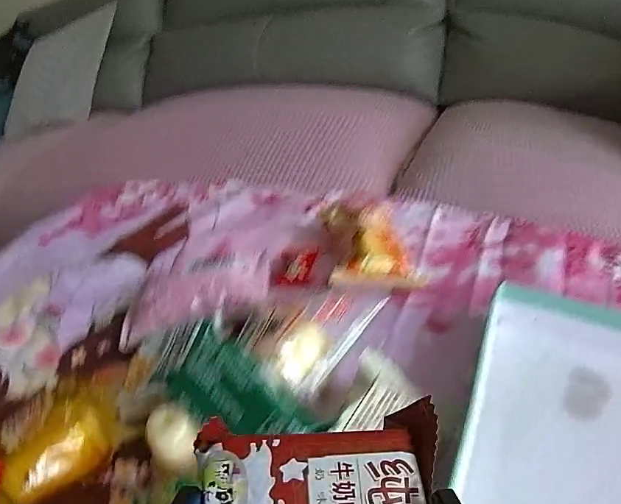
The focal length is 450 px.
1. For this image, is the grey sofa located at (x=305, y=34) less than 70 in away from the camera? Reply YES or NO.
YES
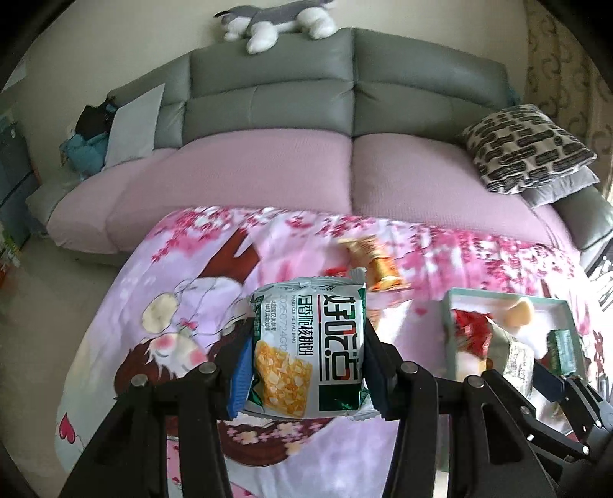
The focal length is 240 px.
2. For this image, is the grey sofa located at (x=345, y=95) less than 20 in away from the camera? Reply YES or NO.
NO
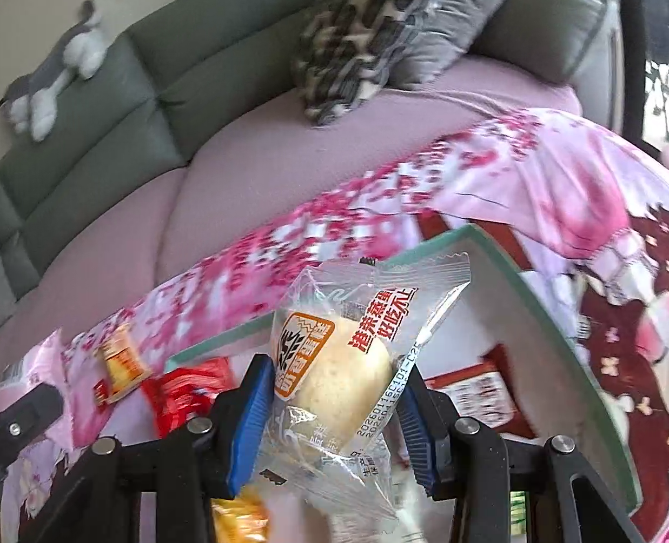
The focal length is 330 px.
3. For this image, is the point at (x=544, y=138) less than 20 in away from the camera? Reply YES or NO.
YES
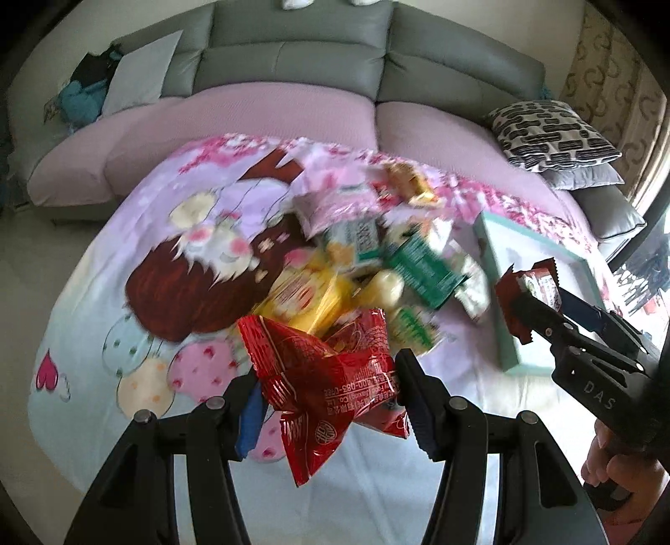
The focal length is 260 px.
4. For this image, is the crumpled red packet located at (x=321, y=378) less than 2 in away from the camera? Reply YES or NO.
NO
